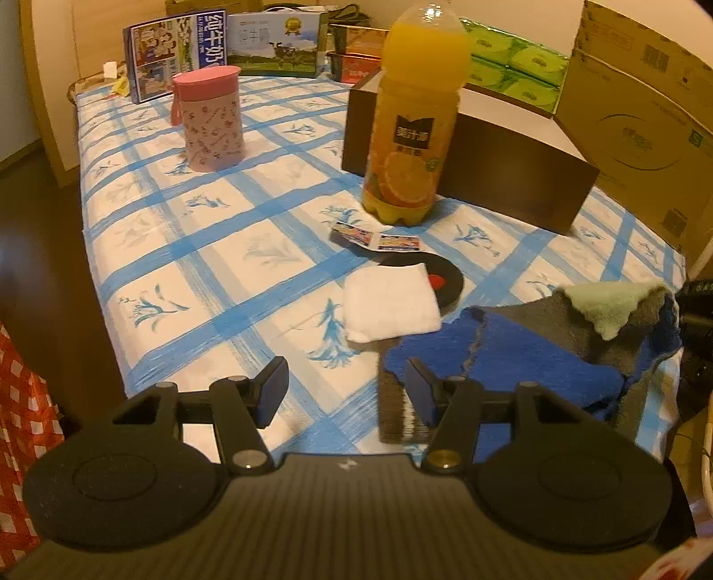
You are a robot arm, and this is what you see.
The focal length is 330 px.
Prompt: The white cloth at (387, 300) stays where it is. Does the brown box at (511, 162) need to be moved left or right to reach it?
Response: Left.

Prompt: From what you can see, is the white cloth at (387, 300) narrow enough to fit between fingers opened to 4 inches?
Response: Yep.

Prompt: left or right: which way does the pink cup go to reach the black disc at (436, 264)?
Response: Right.

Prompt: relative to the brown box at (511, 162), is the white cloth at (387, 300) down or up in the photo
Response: Down.

